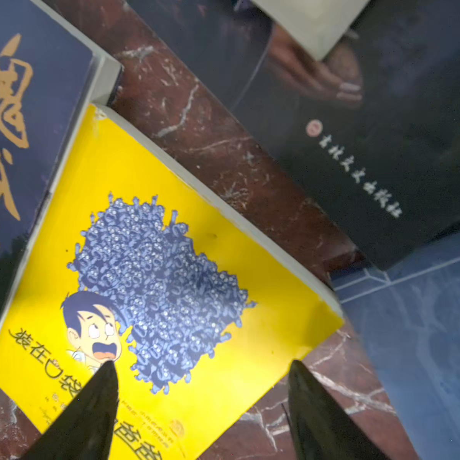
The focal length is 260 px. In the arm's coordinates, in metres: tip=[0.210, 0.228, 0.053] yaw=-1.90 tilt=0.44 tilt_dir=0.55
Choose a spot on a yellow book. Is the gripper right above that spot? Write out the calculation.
Yellow book: at (156, 285)
Where the gripper would land: (223, 327)
Offset right in the image ~ -0.036 m
Offset up in the image ~ 0.015 m
Image right, in the arm's axes = (cos(yaw), sin(yaw)) = (cos(-1.90), sin(-1.90)) = (-0.323, -0.946)
Image up, in the arm's axes = (-sin(yaw), cos(yaw)) = (0.946, -0.323)
Move = offset right * image right + offset up * image up = -0.036 * (-0.323, -0.946) + 0.015 * (0.946, -0.323) = (0.026, 0.029) m
Goal = tip + move = (0.210, 0.228) + (0.026, 0.029) = (0.236, 0.257) m
Distance to move = sqrt(0.026**2 + 0.029**2) = 0.039 m
Lined up (within 0.02 m)? 0.039 >= 0.02, so no
